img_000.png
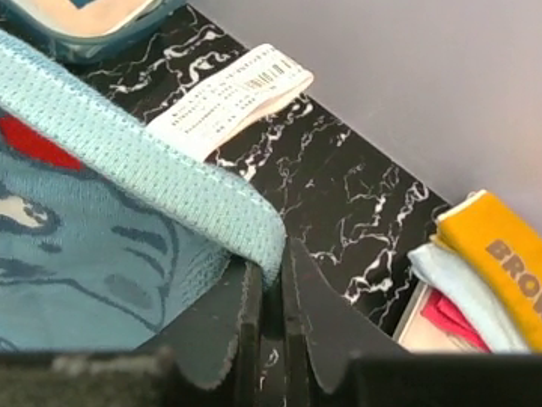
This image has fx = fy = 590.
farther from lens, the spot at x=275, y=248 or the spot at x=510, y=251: the spot at x=510, y=251
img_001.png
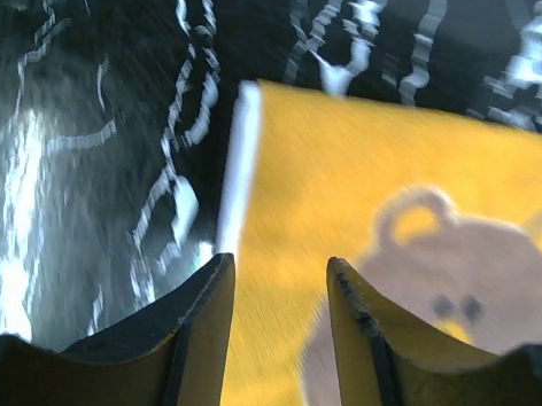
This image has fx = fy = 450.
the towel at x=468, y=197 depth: 8.1 inches
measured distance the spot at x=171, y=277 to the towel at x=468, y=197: 5.5 inches
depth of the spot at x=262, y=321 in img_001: 7.8 inches
